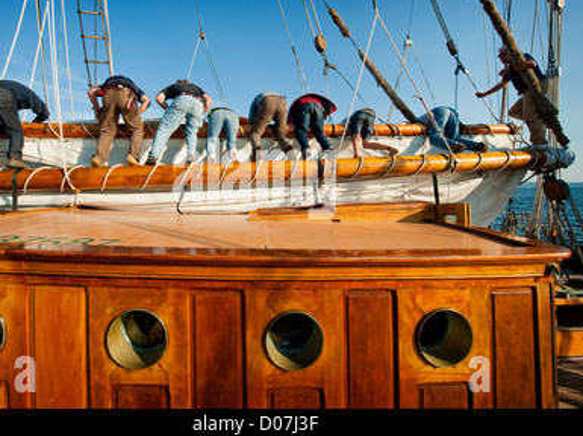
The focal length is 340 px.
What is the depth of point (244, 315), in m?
1.752
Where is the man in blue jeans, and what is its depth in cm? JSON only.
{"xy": [3, 120], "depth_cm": 375.3}
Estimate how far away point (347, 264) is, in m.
1.713
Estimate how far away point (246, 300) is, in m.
1.746
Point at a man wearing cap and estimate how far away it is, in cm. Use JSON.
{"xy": [526, 94], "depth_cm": 441.8}
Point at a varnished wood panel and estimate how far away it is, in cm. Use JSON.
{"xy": [514, 348], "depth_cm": 177.5}
